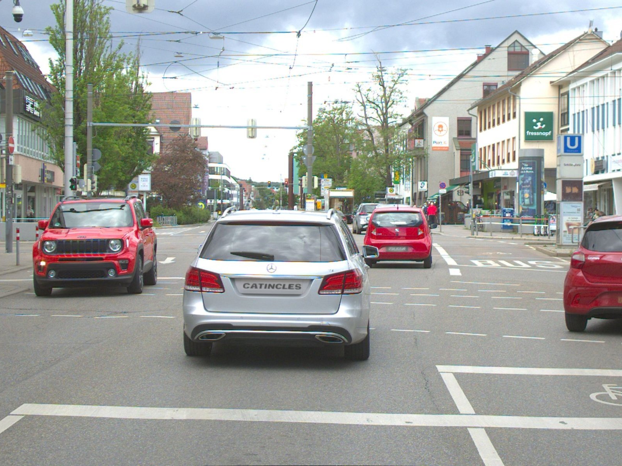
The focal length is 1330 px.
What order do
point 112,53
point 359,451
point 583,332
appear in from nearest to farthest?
point 359,451
point 583,332
point 112,53

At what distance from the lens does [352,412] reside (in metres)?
10.1

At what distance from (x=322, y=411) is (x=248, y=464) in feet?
6.84

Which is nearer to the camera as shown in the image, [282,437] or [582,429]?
[282,437]

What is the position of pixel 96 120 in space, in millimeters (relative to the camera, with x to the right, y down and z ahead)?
(-11959, -6222, 74065)

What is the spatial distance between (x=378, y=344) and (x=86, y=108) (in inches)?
2445

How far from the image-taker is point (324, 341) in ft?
38.8

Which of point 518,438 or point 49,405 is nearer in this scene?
point 518,438

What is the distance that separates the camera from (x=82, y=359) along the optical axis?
13012 mm

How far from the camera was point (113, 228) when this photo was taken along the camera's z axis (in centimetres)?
2275

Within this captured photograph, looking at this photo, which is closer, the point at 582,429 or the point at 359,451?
the point at 359,451

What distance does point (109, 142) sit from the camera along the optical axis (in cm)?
7458

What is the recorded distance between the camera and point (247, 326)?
11.8 meters

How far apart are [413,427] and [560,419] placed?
1.22 m

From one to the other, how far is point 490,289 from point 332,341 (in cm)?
1321

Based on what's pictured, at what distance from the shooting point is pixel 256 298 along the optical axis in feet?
39.0

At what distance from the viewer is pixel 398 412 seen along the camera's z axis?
1022 cm

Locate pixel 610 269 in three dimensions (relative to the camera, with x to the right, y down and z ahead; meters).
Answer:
(3.57, 0.43, 15.87)

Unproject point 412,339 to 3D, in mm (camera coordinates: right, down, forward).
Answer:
(1178, 1236, 15470)

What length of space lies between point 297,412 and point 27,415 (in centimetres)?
199

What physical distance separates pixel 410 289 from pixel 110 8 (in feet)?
181

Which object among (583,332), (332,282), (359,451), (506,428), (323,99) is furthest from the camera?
(323,99)

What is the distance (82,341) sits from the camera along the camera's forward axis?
14.8 metres
